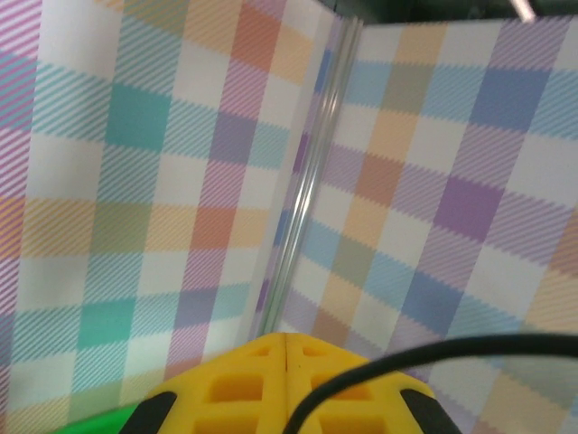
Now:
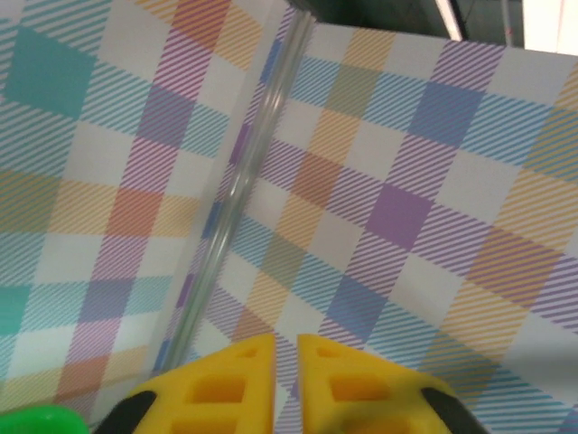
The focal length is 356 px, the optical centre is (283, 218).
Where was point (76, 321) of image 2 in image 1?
[172, 327]
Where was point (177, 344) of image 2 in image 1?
hidden
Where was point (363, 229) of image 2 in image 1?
[431, 224]
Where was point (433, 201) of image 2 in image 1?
[503, 189]
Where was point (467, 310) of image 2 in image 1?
[553, 300]
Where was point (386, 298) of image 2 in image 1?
[463, 292]
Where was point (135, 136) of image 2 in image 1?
[207, 160]
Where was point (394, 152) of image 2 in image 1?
[456, 144]
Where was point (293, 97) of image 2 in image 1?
[348, 102]
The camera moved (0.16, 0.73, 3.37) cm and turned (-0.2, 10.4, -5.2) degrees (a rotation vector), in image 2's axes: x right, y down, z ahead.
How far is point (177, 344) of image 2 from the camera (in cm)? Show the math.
In image 1: hidden, so can't triangulate
Estimated depth ≈ 82.6 cm
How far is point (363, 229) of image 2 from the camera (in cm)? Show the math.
In image 1: (431, 224)
Lens distortion: small
Corrected for the turn = (431, 224) rotated by (0.2, -10.4, 5.2) degrees = (359, 232)
Parallax in x = 359 - 363 = -4 px, too small to triangulate
Estimated depth ≈ 61.9 cm
